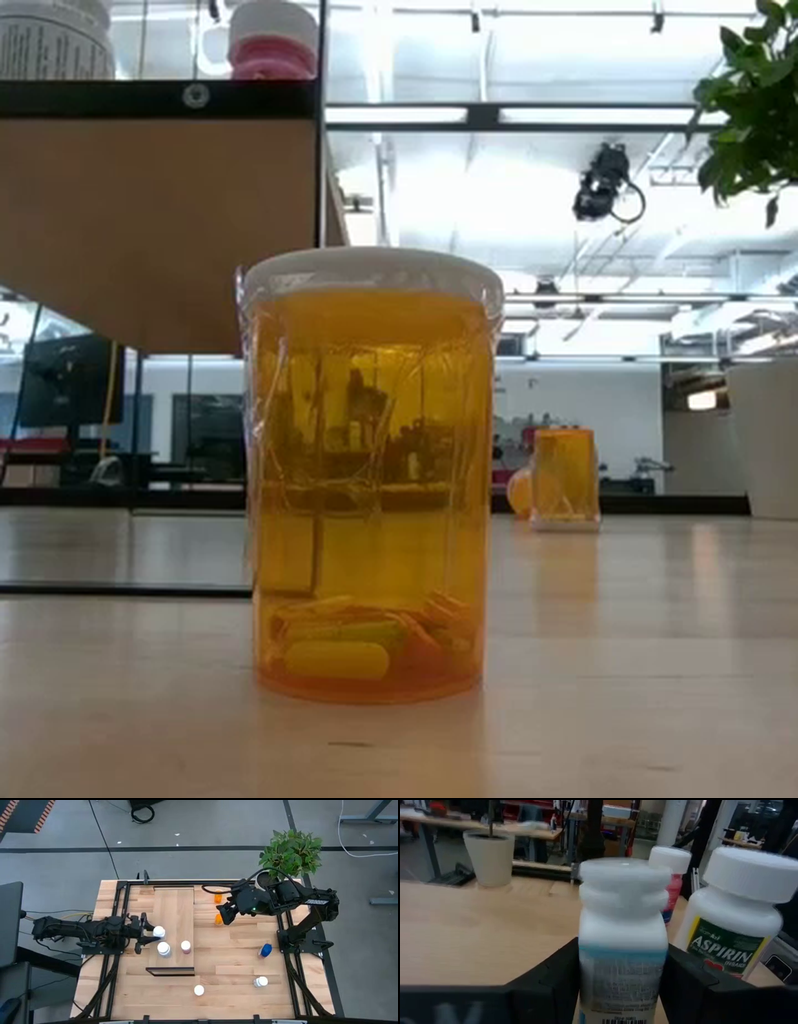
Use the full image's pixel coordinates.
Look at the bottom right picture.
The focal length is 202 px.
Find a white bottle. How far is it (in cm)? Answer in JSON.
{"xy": [622, 943], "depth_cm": 7.5}
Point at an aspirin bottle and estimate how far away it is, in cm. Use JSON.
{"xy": [736, 921], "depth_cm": 10.5}
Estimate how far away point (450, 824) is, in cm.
192.1
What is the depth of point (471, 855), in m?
0.567
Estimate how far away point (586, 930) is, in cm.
7.9
